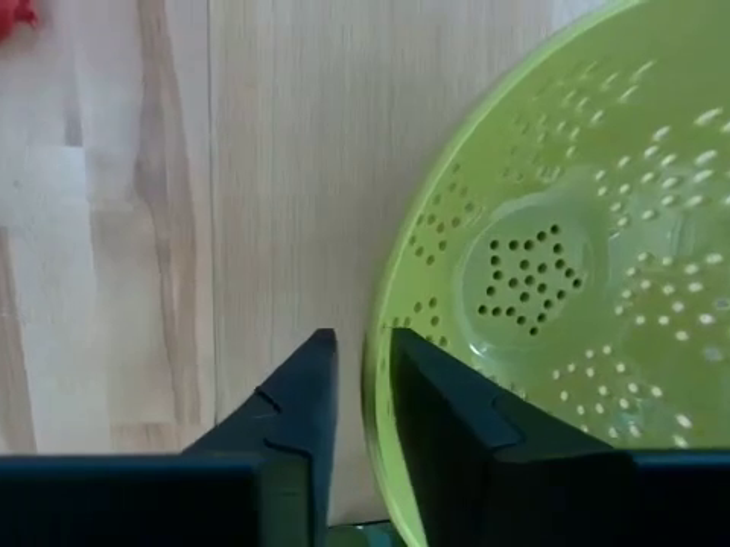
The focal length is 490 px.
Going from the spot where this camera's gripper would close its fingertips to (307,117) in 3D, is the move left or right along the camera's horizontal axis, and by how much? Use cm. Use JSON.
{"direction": "left", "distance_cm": 3.5}

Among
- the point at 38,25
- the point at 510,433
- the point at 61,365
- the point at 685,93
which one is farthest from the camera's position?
the point at 61,365

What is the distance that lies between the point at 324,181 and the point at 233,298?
3.59 inches

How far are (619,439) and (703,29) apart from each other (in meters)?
0.125

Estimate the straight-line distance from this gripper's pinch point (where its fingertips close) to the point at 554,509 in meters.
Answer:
0.061

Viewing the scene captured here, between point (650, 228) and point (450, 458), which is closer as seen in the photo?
point (450, 458)

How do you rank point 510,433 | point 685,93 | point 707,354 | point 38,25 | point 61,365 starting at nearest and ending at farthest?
1. point 510,433
2. point 685,93
3. point 707,354
4. point 38,25
5. point 61,365

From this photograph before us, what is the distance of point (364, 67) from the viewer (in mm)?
293

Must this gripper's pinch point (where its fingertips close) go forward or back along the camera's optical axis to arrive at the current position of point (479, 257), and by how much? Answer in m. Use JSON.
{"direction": "forward", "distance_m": 0.058}

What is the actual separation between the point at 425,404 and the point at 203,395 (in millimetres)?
256

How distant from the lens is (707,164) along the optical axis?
15.5 centimetres

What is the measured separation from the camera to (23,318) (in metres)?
0.270

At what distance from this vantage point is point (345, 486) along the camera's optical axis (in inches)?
13.36

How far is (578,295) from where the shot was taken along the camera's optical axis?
0.180 metres

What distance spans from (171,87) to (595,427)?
10.19 inches

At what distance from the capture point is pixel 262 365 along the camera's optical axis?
0.317m

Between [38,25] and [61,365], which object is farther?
[61,365]

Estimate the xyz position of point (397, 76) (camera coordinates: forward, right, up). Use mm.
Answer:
(300, 19, 118)

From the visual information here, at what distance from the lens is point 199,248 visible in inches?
11.40

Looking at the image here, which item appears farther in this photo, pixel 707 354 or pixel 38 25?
pixel 38 25

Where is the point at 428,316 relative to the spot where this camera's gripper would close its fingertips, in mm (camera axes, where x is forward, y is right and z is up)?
(48, 18, 5)

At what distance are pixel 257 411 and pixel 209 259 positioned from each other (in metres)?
0.239

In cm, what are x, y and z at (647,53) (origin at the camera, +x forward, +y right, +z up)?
(12.1, 6.6, 5.2)

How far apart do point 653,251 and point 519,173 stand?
0.057 metres

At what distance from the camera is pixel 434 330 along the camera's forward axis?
0.532ft

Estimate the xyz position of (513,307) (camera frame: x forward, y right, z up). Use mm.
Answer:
(176, 51, -12)

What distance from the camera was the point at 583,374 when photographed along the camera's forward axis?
180 mm
